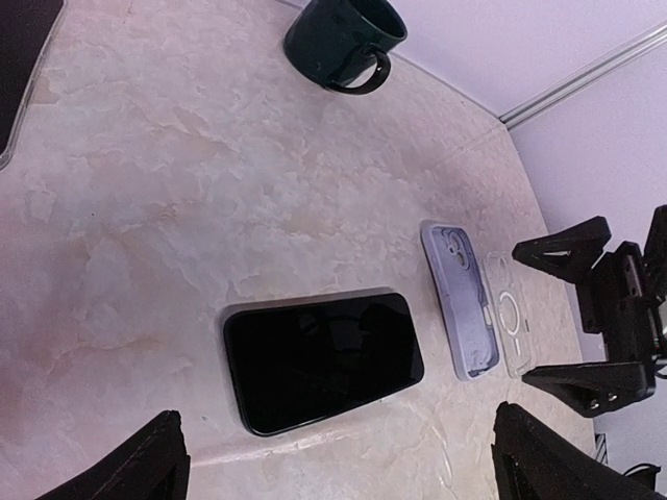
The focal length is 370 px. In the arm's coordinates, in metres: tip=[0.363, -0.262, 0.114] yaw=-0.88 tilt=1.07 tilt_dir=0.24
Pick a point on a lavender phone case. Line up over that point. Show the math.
Lavender phone case: pixel (454, 268)
Going straight down, the gripper lands at: (211, 423)
Error right in the image: about 0.229 m
Error up in the image: about 0.143 m
Image right, in the arm's axes = (cos(yaw), sin(yaw)) = (cos(-0.88), sin(-0.88)) = (0.637, -0.771)
Image up, in the arm's axes = (-sin(yaw), cos(yaw)) = (0.771, 0.637)
Move = error right * image right + error up * image up = 0.229 * (0.637, -0.771) + 0.143 * (0.771, 0.637) = (0.256, -0.085) m
Goal = tip + move = (0.363, -0.262) + (0.256, -0.085) = (0.619, -0.347) m
Distance to move = sqrt(0.256^2 + (-0.085)^2) = 0.270 m
Lined up to begin with (within 0.02 m)? 0.270 >= 0.02, so no
